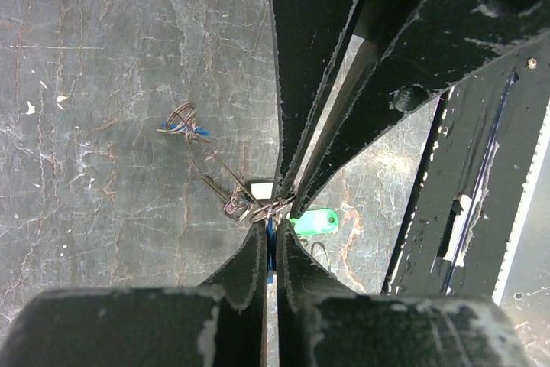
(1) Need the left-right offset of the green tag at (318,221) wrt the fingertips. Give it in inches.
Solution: Right by 1.6 inches.
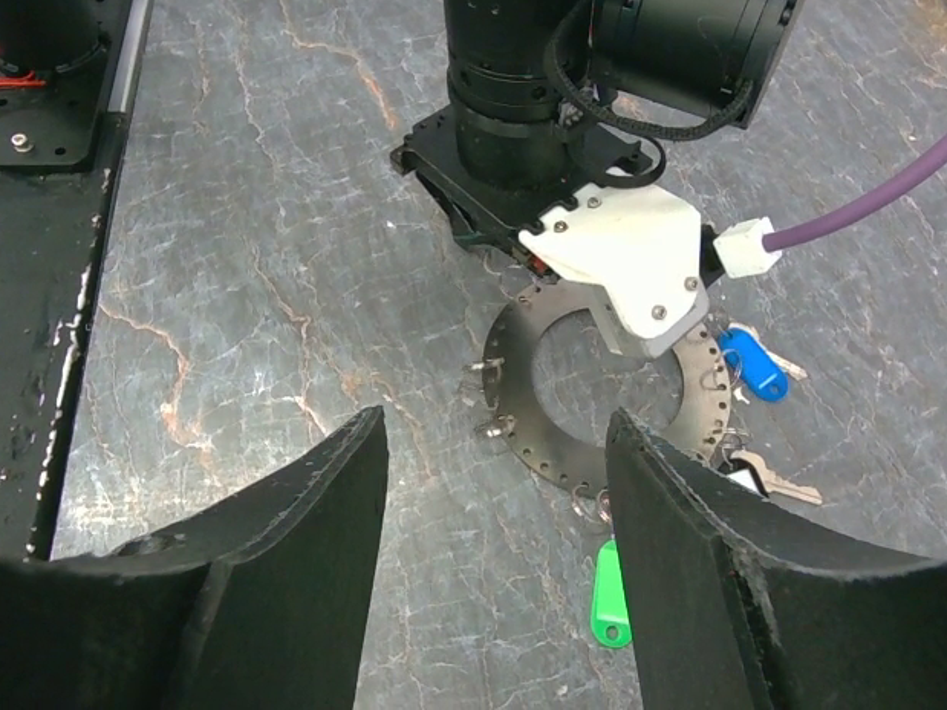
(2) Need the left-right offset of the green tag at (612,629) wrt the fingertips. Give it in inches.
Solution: Right by 2.1 inches.
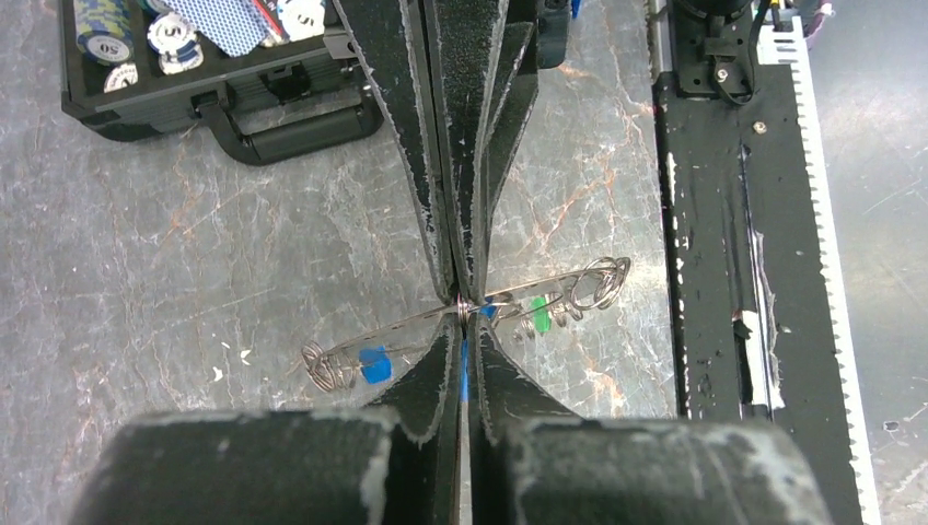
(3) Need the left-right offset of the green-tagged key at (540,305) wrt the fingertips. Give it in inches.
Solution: Right by 2.2 inches.
